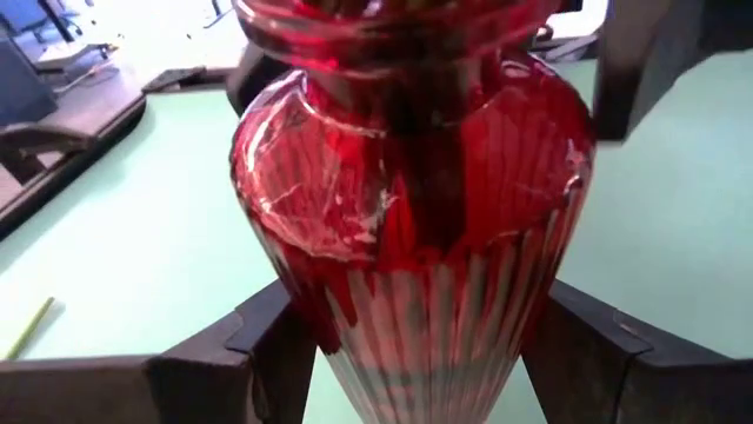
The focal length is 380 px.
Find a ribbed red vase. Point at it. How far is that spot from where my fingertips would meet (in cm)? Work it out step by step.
Where the fingertips would meet: pixel (415, 282), depth ≈ 11.0 cm
Ribbed red vase: pixel (411, 224), depth ≈ 5.6 cm
Ahead = object depth - fingertip depth = 5.6 - 11.0 = -5.4 cm
Right of the fingertips ≈ -0.6 cm
Down from the fingertips ≈ -1.8 cm
Distance = √(ahead² + right² + down²) = √((-5.4)² + (-0.6)² + (-1.8)²) = 5.7 cm
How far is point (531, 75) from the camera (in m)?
0.064
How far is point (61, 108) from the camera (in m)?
2.629
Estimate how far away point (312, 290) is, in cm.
6.4
